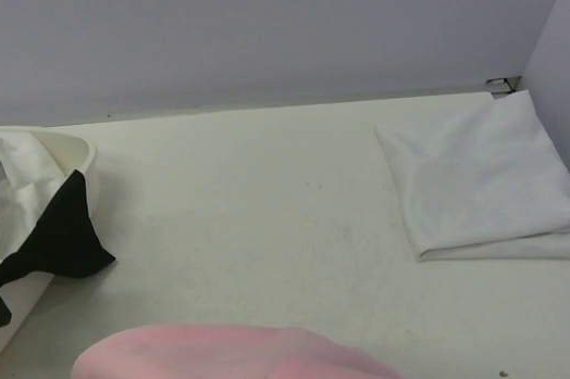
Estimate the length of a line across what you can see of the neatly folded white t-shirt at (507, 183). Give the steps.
Physical size ≈ 17.0 cm
Edges: (402, 207), (567, 170)
Size in the image = √((567 - 402)² + (207 - 170)²) = 169 px
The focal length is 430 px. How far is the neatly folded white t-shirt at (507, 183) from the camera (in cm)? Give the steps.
Distance from the camera = focal length × physical size / size in the image = 430 × 17.0 / 169 = 43.3 cm
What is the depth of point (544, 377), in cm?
35.7
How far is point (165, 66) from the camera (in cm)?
60.8
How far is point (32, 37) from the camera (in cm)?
56.9
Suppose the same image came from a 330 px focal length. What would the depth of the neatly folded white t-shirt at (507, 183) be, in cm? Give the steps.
Distance from the camera = focal length × physical size / size in the image = 330 × 17.0 / 169 = 33.2 cm
